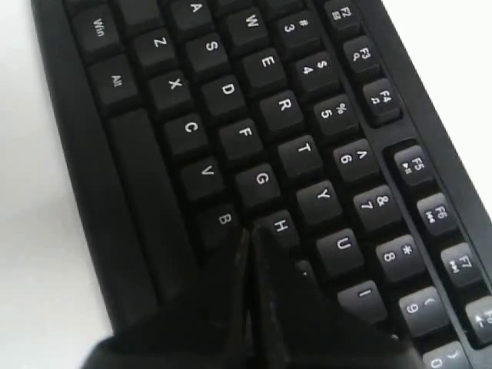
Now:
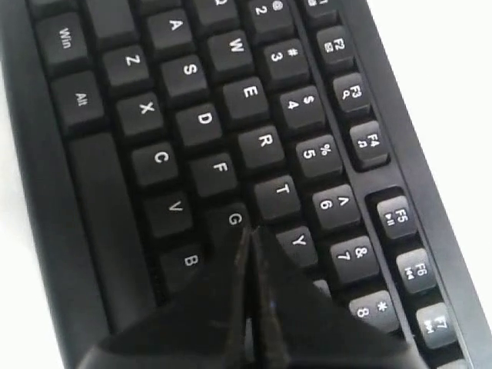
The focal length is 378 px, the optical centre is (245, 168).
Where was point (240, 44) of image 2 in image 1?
[255, 20]
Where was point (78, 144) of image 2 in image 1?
[116, 121]
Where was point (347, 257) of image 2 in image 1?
[370, 206]
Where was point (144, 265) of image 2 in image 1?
[183, 224]
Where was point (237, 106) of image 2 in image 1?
[256, 75]
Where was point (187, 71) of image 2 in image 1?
[210, 48]
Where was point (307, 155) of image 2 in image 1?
[325, 115]
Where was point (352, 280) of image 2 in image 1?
[375, 225]
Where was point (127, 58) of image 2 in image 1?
[155, 41]
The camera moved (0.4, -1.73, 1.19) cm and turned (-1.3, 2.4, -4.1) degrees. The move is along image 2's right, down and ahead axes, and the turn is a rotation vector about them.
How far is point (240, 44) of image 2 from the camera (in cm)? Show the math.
Same point in image 1: (255, 20)
Lens distortion: small
Without the rotation = (255, 20) rotated by (1.3, -2.4, 4.1) degrees = (250, 11)
Shift in y = 11 − 44 = -33 px
Pixels from centre = 11 − 168 = -157 px
Depth = (focal length × move down − pixels from centre × move ahead) / shift = (378 × (-1.73) − (-157) × 1.19) / (-33) = (-653.94 − (-186.83)) / (-33) = -467.11 / (-33) = 14.2 cm
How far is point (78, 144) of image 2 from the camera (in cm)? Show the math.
Same point in image 1: (116, 121)
Lens distortion: small
Without the rotation = (116, 121) rotated by (1.3, -2.4, 4.1) degrees = (102, 102)
Shift in y = 102 − 144 = -42 px
Pixels from centre = 102 − 168 = -66 px
Depth = (focal length × move down − pixels from centre × move ahead) / shift = (378 × (-1.73) − (-66) × 1.19) / (-42) = (-653.94 − (-78.54)) / (-42) = -575.4 / (-42) = 13.7 cm
